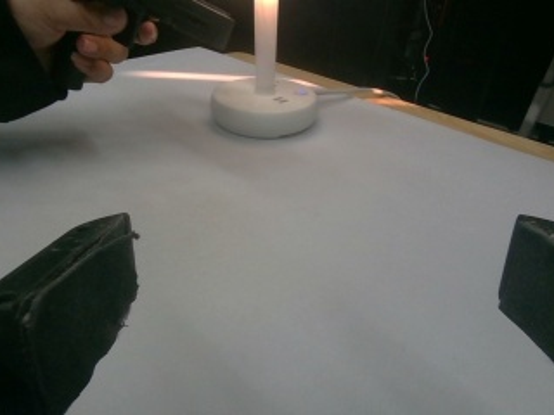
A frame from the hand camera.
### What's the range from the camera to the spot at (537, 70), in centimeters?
Around 131.1 centimeters.

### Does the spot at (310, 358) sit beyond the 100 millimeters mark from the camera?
Yes

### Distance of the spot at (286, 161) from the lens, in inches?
It's roughly 13.7 inches from the lens.

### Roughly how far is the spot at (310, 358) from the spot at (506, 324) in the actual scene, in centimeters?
Just about 11.3 centimeters.

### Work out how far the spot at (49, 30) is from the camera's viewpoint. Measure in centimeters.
I'd say 28.7 centimeters.

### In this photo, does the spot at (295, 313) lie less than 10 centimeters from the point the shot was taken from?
No

